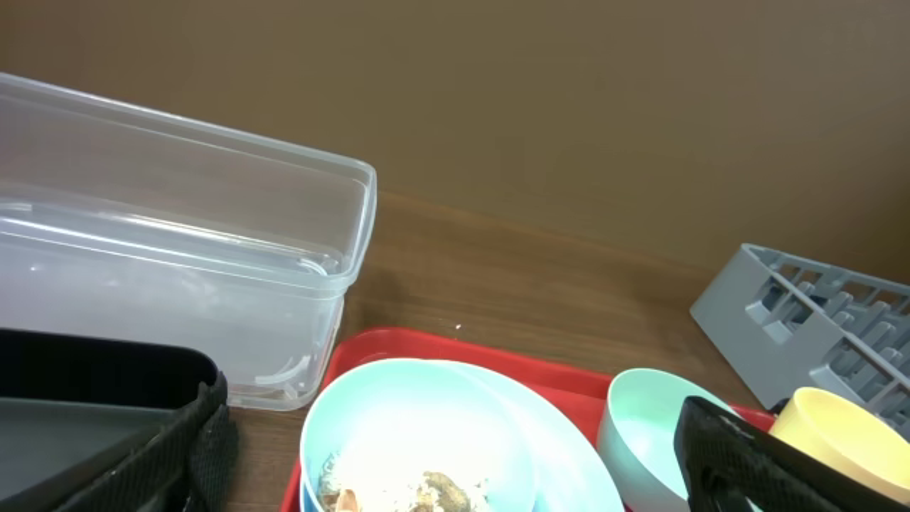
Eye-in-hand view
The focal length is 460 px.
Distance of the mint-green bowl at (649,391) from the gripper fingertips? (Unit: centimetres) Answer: 30.4
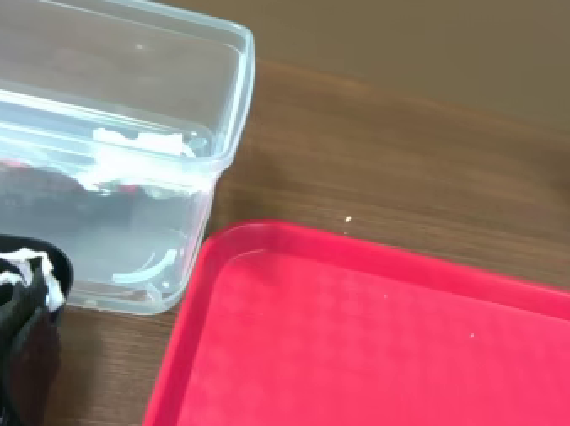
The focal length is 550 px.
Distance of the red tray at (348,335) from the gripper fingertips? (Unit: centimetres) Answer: 23.2
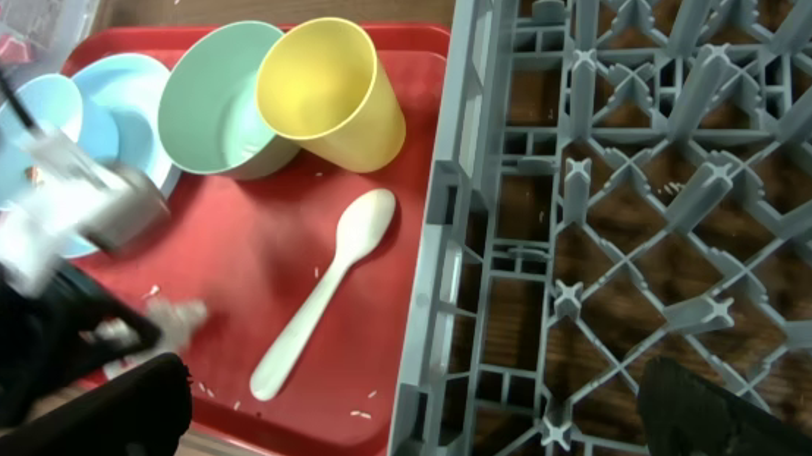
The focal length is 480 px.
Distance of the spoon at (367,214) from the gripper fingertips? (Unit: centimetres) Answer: 22.2
